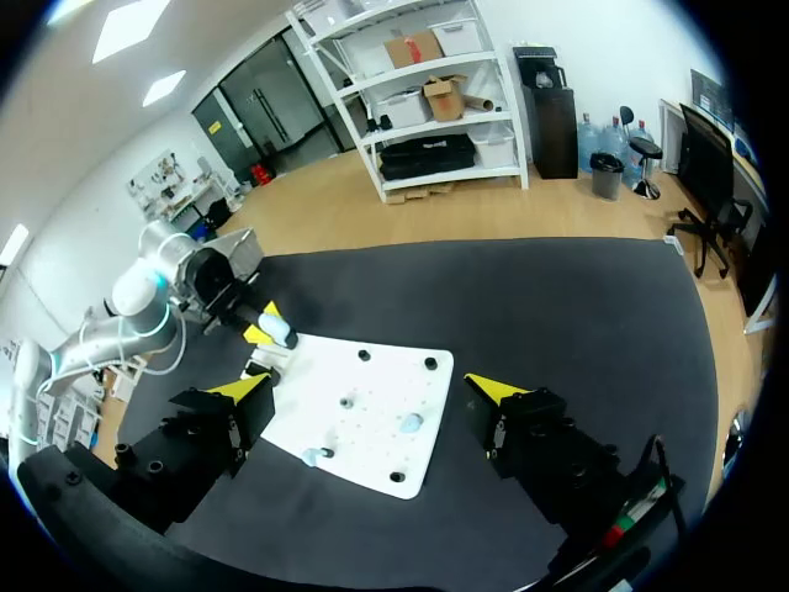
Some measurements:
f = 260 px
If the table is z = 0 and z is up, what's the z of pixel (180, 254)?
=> 18.5 cm
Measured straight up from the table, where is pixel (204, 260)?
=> 16.3 cm
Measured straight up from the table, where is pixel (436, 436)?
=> 0.0 cm
